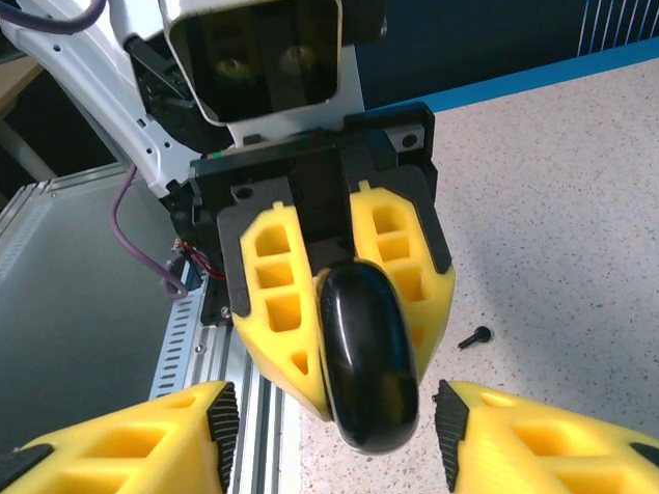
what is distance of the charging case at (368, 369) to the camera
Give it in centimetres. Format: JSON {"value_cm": 8.8}
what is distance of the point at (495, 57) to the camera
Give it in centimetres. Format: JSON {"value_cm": 67.7}
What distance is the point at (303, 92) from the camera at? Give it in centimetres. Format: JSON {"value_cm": 12.8}
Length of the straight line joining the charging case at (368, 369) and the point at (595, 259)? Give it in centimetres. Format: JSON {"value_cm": 41.7}
